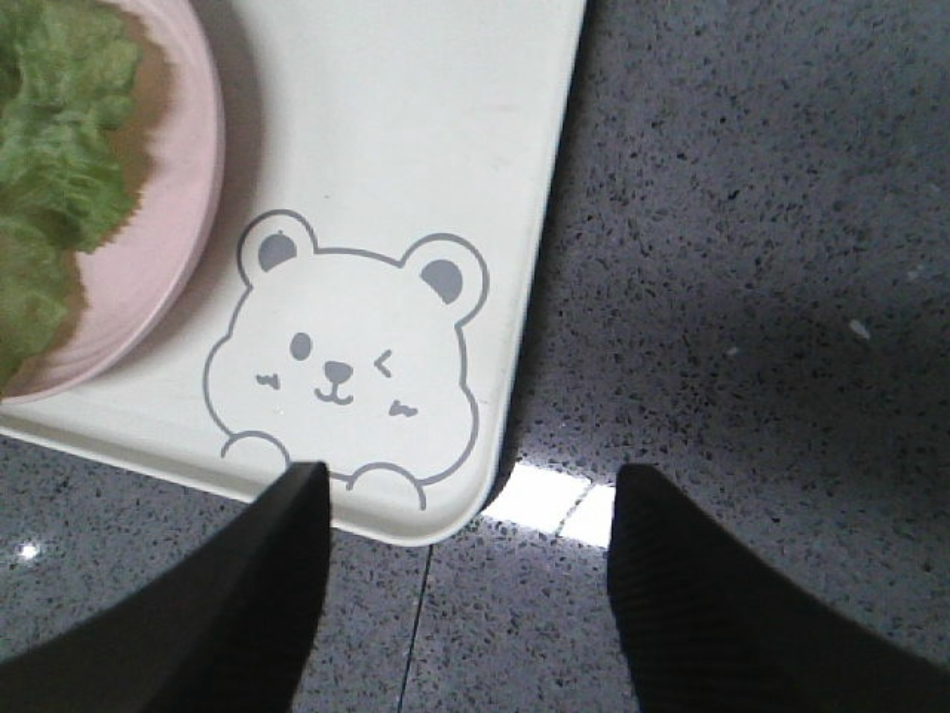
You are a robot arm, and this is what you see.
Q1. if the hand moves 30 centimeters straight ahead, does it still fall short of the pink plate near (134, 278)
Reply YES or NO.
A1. NO.

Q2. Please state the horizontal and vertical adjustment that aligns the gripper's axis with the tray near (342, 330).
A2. 4.9 centimeters to the left, 2.9 centimeters down.

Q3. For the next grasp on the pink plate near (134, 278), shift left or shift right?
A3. Left.

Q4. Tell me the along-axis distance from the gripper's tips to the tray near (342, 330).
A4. ~16.3 centimeters.

